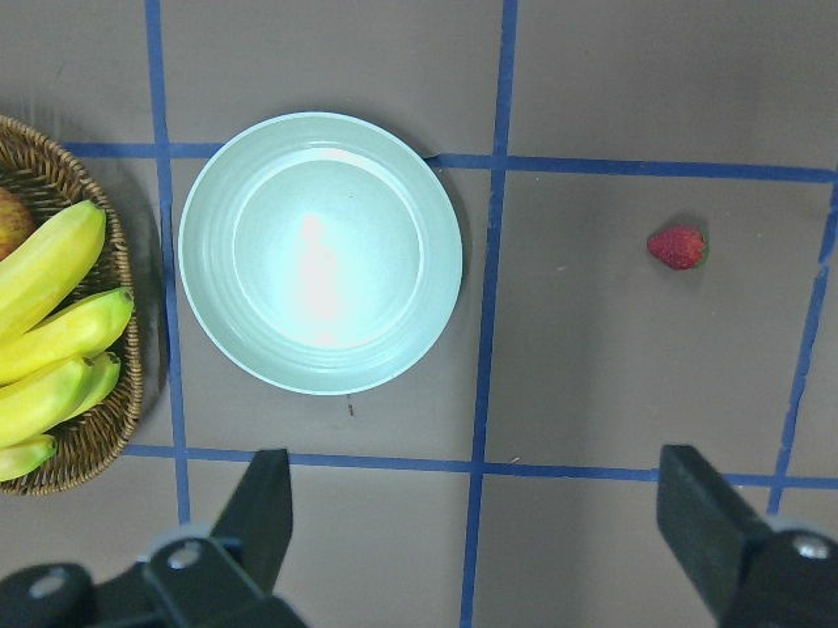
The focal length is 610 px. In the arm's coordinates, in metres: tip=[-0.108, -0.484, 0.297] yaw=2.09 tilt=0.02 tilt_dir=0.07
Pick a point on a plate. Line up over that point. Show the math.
Plate: pixel (321, 245)
Spot straight below the gripper: (458, 278)
Error right in the image ≈ -0.099 m
Error up in the image ≈ 0.023 m
Image right, in the arm's axes = (cos(yaw), sin(yaw)) = (cos(2.09), sin(2.09)) = (-0.496, 0.868)
Image up, in the arm's axes = (-sin(yaw), cos(yaw)) = (-0.868, -0.496)
Move = error right × image right + error up × image up = -0.099 × (-0.496, 0.868) + 0.023 × (-0.868, -0.496) = (0.029, -0.097) m
Target = tip + move = (-0.108, -0.484) + (0.029, -0.097) = (-0.079, -0.581) m
Length of the move = √(0.029² + (-0.097)²) = 0.101 m
Already lined up (within 0.02 m)? 0.101 ≥ 0.02, so no
